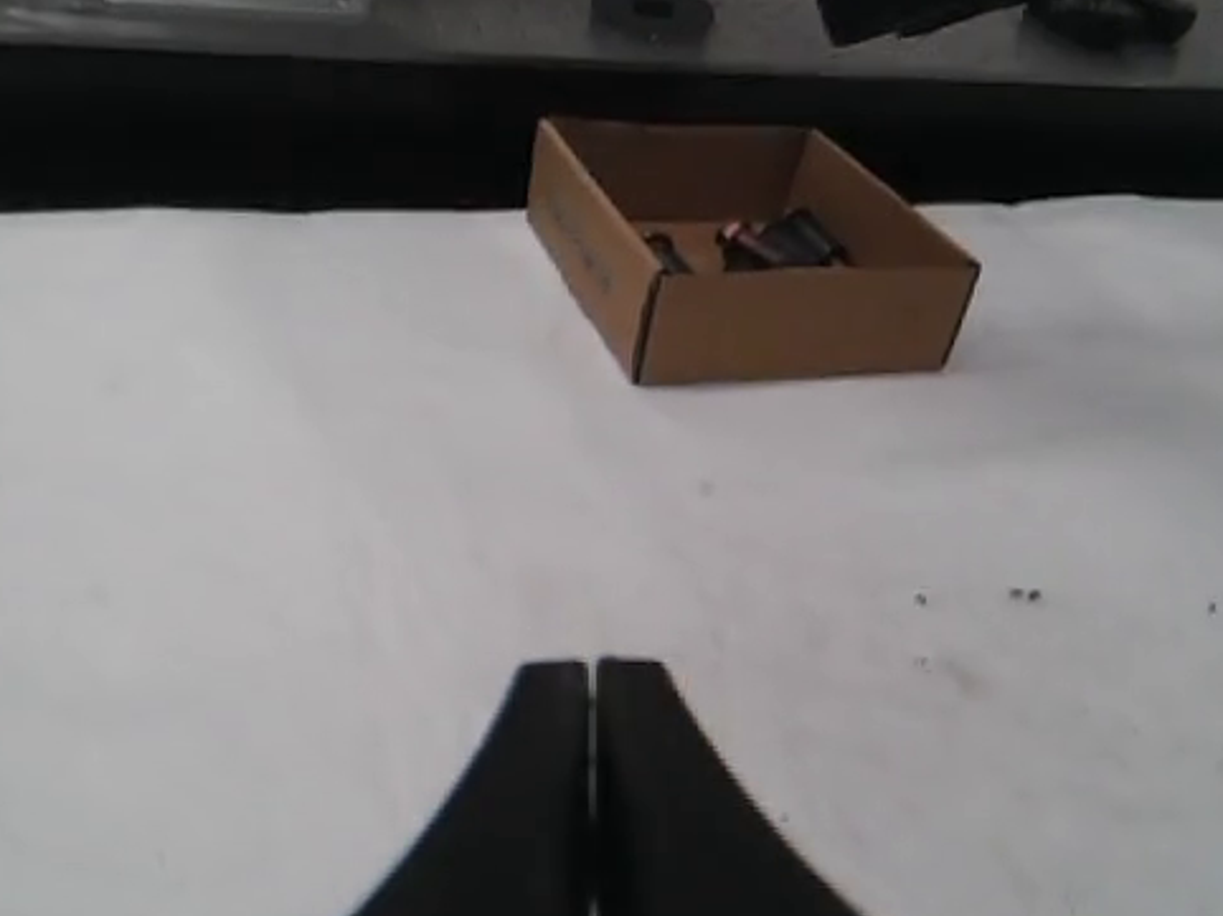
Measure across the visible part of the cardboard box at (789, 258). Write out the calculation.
Real size ~ 18.4 cm
Edges: (549, 250), (978, 265)
Apparent size = sqrt((978 - 549)**2 + (265 - 250)**2) = 429 px
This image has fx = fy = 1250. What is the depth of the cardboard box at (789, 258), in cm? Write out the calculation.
Distance = focal length * real size / apparent size = 1250 * 18.4 / 429 = 53.6 cm
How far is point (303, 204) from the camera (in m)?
0.639
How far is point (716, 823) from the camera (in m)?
0.086
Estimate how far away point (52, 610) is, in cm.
35.0
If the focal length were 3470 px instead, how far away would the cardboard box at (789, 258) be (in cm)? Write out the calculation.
Distance = focal length * real size / apparent size = 3470 * 18.4 / 429 = 148.8 cm
